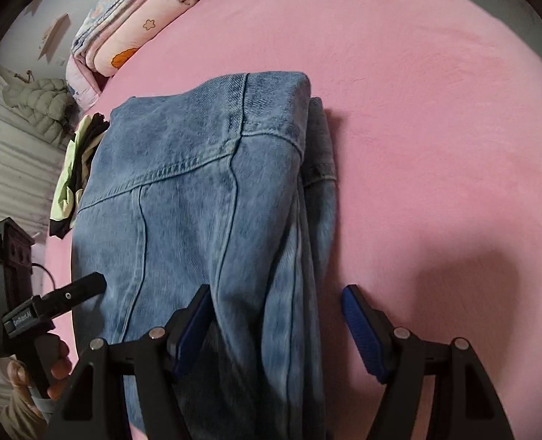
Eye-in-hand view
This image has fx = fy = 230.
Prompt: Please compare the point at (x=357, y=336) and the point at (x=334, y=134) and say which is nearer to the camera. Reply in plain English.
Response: Looking at the point at (x=357, y=336) and the point at (x=334, y=134), the camera sits closer to the point at (x=357, y=336).

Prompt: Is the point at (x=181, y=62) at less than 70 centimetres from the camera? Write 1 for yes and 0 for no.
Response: 1

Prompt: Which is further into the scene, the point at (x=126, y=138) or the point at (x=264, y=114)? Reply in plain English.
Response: Checking the point at (x=126, y=138) against the point at (x=264, y=114), the farther from the camera turns out to be the point at (x=126, y=138).

